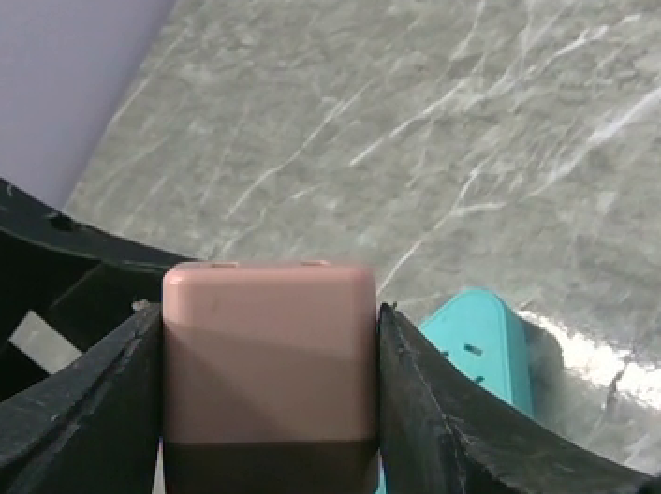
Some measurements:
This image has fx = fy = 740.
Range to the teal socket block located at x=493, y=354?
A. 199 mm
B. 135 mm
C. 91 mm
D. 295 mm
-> D. 295 mm
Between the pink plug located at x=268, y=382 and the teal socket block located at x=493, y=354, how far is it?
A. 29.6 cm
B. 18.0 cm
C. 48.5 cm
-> B. 18.0 cm
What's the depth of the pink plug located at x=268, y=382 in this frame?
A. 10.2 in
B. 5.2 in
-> B. 5.2 in
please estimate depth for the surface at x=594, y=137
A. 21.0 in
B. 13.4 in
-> B. 13.4 in
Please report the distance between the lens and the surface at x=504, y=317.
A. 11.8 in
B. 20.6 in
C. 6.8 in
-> A. 11.8 in
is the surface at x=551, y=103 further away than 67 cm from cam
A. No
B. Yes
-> A. No
